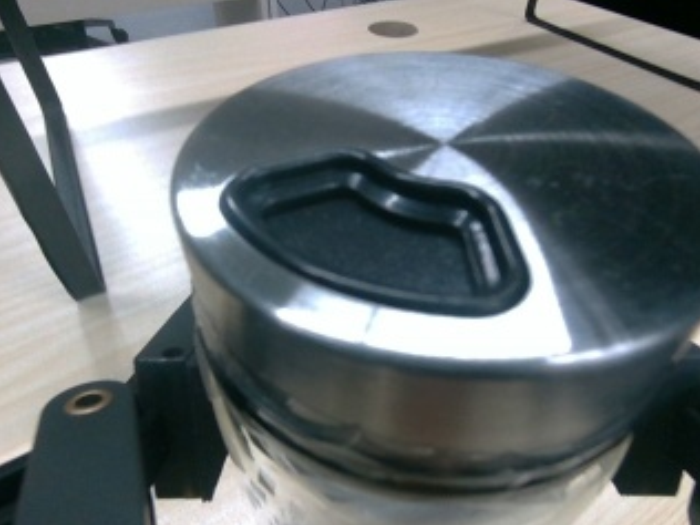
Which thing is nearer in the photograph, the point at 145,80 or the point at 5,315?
the point at 5,315

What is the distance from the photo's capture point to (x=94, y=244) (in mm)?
237

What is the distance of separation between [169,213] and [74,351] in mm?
89

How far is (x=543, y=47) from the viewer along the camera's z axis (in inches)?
17.38

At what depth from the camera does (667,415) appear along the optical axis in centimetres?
7.3

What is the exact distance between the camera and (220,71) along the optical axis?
1.267ft

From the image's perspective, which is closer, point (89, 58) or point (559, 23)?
point (89, 58)

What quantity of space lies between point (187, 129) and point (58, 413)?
0.932 ft

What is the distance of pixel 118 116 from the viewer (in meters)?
0.330

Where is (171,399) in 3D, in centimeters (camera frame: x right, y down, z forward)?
(-2.7, 2.1, 7.4)

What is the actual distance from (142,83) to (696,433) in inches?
15.78

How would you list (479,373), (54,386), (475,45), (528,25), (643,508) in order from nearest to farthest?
(479,373)
(643,508)
(54,386)
(475,45)
(528,25)

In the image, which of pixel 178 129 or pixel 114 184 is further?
pixel 178 129

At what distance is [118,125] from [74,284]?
0.158 m

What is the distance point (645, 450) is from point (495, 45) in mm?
442

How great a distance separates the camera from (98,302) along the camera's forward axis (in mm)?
212

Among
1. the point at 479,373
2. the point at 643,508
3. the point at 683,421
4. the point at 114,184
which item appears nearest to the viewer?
the point at 479,373

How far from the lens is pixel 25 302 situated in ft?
0.694

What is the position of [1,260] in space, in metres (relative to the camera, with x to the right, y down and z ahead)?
(-0.165, -0.001, 0.229)

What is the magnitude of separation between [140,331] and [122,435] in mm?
152

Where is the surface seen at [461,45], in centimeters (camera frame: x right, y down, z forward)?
(10.3, -20.0, 44.0)

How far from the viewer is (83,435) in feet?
0.199

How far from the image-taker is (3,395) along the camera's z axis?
179 mm
